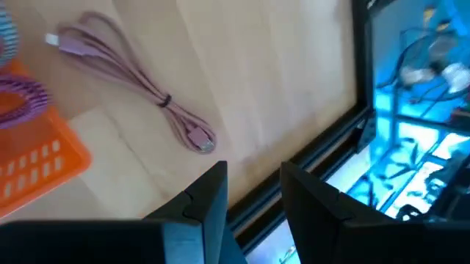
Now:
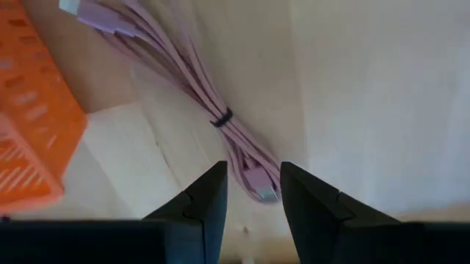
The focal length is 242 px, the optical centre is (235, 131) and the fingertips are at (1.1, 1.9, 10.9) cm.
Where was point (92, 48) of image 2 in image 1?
[56, 70]
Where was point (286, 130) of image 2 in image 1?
[201, 97]
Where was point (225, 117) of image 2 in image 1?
[167, 98]
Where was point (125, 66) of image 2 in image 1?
[83, 79]
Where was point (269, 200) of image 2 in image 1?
[208, 150]
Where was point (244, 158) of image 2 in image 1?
[185, 125]
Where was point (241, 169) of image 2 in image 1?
[186, 134]
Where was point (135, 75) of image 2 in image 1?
[94, 84]
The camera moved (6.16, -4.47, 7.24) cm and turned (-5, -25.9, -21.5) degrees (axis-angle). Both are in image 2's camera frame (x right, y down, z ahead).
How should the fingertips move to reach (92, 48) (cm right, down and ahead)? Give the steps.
Match in image 1: (56, 70)
Lens distortion: small
Corrected for the turn = (56, 70) rotated by (5, 25.9, 21.5) degrees = (216, 25)
Shift in x = 216 − 92 = 124 px
Pixels from centre = 216 − 235 = -19 px
Depth = (focal length × move right − pixels from centre × move ahead) ÷ shift = (242 × 6.16 − (-19) × 7.24) ÷ 124 = (1490.72 − (-137.56)) ÷ 124 = 1628.28 ÷ 124 = 13.1 cm
Right of the camera ≈ -7.9 cm
Down from the camera ≈ -4.6 cm
From the fingertips = (right, down, depth) − fingertips = (-7.9, -4.6, 13.1) − (1.1, 1.9, 10.9) = (-9.0, -6.5, 2.2) cm
Between the fingers? no
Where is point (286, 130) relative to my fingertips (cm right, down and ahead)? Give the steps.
Match in image 1: (201, 97)
Lens distortion: small
Corrected for the turn = (201, 97) rotated by (5, 25.9, 21.5) degrees = (332, 84)
Shift in x = 332 − 286 = 46 px
Pixels from centre = 332 − 235 = 97 px
Depth = (focal length × move right − pixels from centre × move ahead) ÷ shift = (242 × 6.16 − 97 × 7.24) ÷ 46 = (1490.72 − 702.28) ÷ 46 = 788.44 ÷ 46 = 17.1 cm
Right of the camera = (x − centre x) × depth ÷ focal length = (286 − 235) × 17.1 ÷ 242 = 3.6 cm
Down from the camera = (y − centre y) × depth ÷ focal length = (130 − 131) × 17.1 ÷ 242 = -0.1 cm
From the fingertips = (right, down, depth) − fingertips = (3.6, -0.1, 17.1) − (1.1, 1.9, 10.9) = (2.5, -2.0, 6.2) cm
Between the fingers? no
